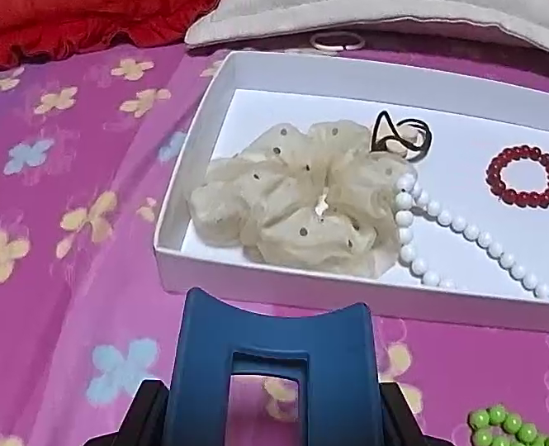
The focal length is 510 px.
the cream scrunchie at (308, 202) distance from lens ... 25.9 centimeters
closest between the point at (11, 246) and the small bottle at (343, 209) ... not in the image
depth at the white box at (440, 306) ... 23.4 centimeters
